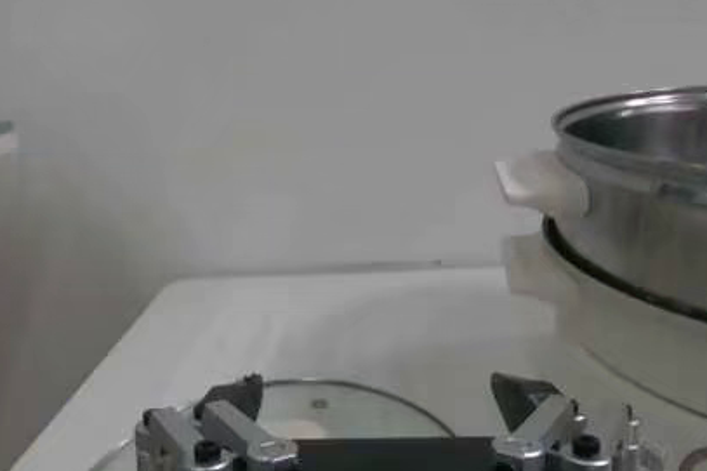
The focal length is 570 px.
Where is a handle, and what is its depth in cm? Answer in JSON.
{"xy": [542, 186], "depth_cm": 32.6}
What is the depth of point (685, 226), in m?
0.258
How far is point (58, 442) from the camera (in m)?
0.453
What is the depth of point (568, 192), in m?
0.317
